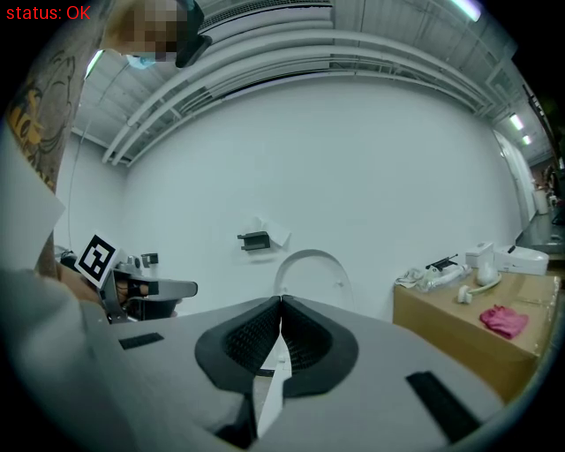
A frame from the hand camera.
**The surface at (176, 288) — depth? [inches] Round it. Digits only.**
6

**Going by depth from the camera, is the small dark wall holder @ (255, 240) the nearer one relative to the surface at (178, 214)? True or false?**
true

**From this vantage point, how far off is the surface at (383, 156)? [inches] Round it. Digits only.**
29

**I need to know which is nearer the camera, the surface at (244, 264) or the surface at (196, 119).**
surface at (244, 264)

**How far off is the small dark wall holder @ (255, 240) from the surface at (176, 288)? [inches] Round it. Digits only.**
25

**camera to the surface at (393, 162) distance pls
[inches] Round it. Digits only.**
29

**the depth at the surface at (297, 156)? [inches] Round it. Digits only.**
33

